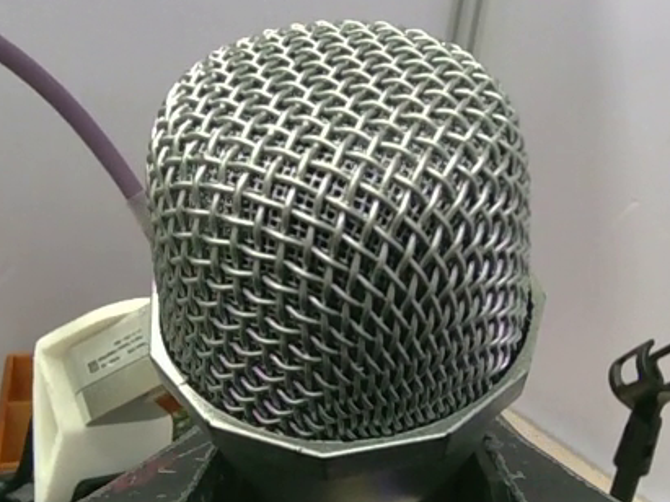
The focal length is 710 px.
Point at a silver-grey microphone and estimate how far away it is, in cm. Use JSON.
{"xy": [344, 299], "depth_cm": 7.3}
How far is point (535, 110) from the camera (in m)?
0.765
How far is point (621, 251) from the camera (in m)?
0.699
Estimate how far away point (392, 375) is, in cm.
7.8
